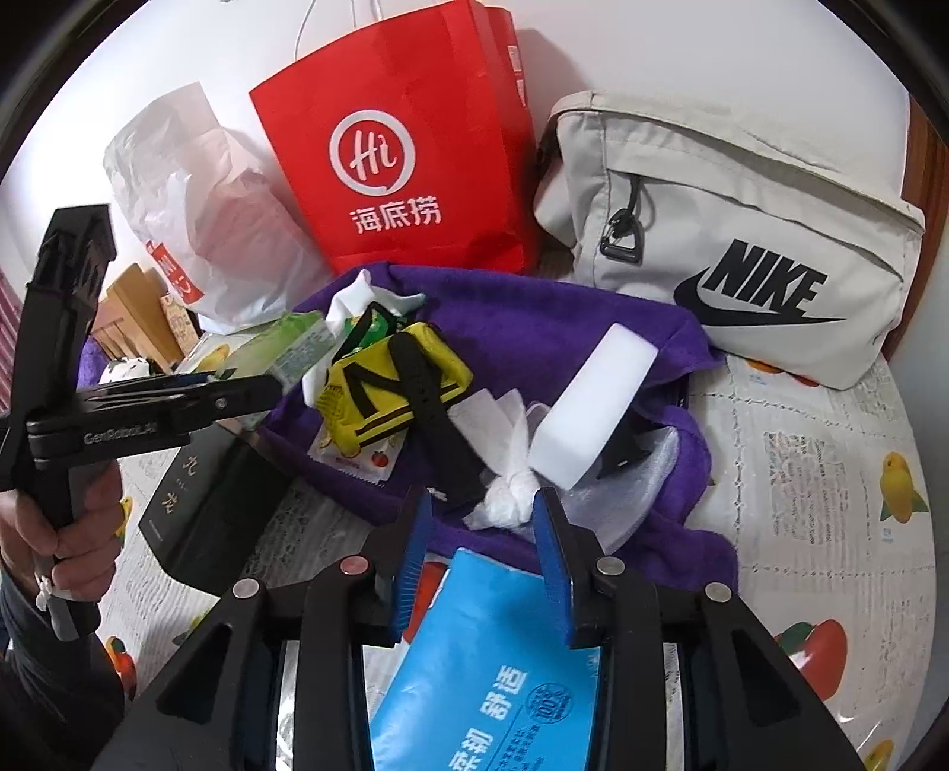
Does a rightward nudge carry the white plastic bag at (222, 255) toward the centre or away from the centre of the image?
toward the centre

If the true camera distance of the blue tissue pack were mistakenly recorded as the distance of the white foam block at (575, 432), would the recorded value for the white foam block at (575, 432) be too high or too low?
too low

If the camera had to face away from the white plastic bag at (222, 255), which way would it rotate, right or left?
right

